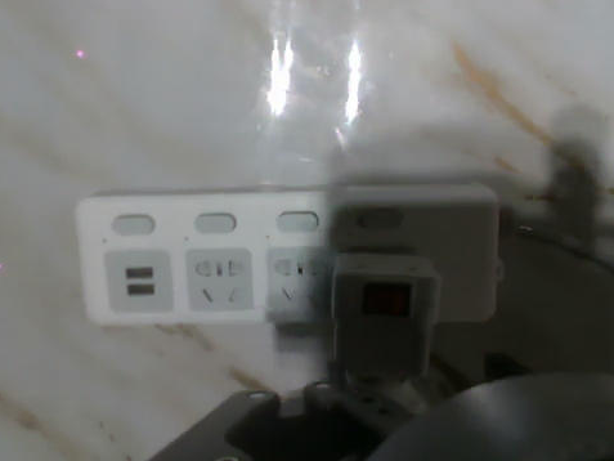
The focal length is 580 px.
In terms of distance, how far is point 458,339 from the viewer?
12.83 inches

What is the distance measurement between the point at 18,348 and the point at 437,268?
0.25m

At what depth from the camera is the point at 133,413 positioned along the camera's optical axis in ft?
1.16

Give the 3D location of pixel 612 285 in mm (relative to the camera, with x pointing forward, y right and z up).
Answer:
(313, 164, -29)

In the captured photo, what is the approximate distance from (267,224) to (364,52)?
0.338 feet

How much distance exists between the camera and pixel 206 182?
0.32m

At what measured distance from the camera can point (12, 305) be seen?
0.34 m

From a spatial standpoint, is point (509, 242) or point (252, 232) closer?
point (252, 232)

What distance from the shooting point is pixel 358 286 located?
23.4cm

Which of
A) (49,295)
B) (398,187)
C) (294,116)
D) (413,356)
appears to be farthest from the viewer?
(49,295)

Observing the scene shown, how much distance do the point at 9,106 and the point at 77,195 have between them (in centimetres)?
5.9

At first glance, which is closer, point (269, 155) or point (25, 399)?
point (269, 155)

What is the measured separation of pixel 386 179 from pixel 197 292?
117 mm

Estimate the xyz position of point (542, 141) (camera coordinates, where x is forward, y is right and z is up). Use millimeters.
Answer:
(302, 122, 46)

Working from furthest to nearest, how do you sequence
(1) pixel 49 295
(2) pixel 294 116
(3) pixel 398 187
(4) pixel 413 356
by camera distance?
(1) pixel 49 295, (2) pixel 294 116, (3) pixel 398 187, (4) pixel 413 356

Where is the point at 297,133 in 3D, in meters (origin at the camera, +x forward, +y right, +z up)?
(0.312, -0.005, 0.052)

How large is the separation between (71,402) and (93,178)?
0.453ft

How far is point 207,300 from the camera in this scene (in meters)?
0.30

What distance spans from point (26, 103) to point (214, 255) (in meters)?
0.14

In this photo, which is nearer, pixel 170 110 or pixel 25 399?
pixel 170 110

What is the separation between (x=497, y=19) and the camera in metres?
0.29

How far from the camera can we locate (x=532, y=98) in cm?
29.9

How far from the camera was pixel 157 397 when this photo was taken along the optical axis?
349mm
